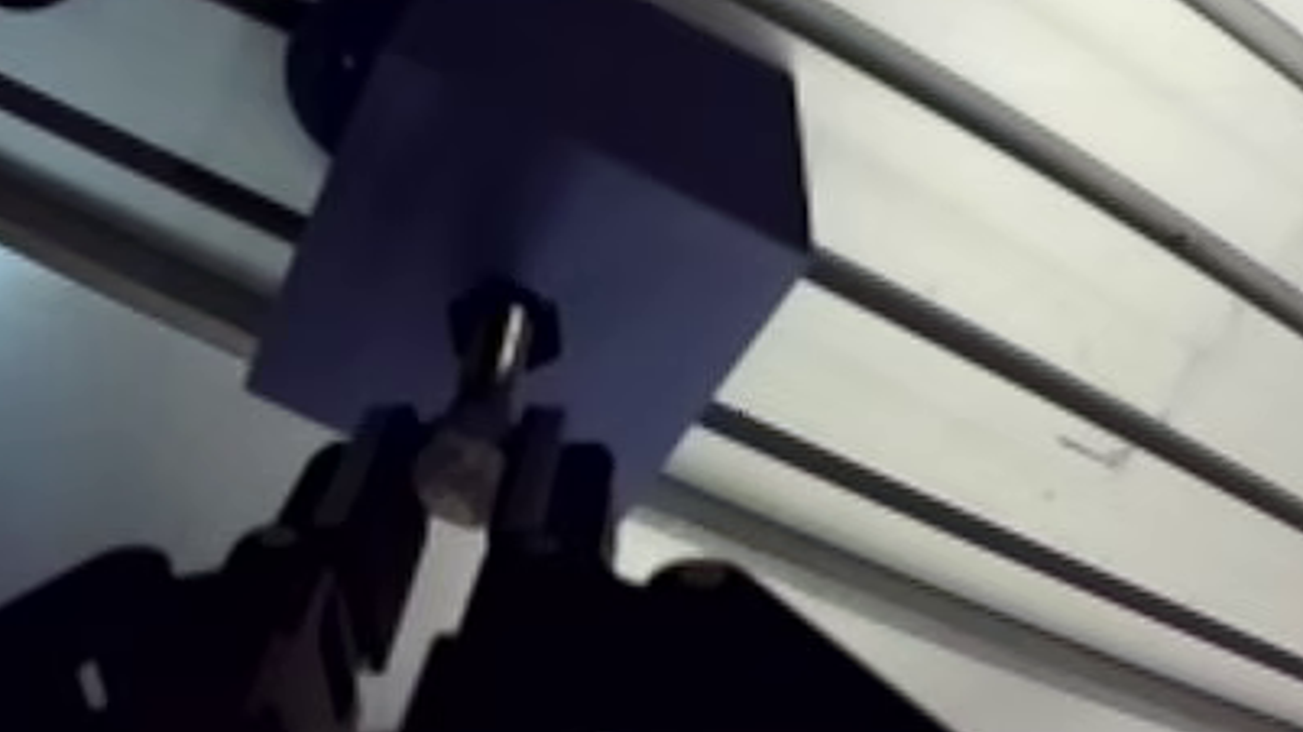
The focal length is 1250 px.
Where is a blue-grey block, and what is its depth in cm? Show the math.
Location: (572, 137)
Opposite edges: (337, 141), (747, 342)
Size in the image = sqrt((747 - 337)^2 + (342 - 141)^2) = 457 px
Actual size ≈ 7.4 cm
Distance from the camera = focal length * actual size / size in the image = 1250 * 7.4 / 457 = 20.2 cm
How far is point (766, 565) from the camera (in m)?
0.321
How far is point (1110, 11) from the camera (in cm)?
24.0
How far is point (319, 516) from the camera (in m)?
0.141
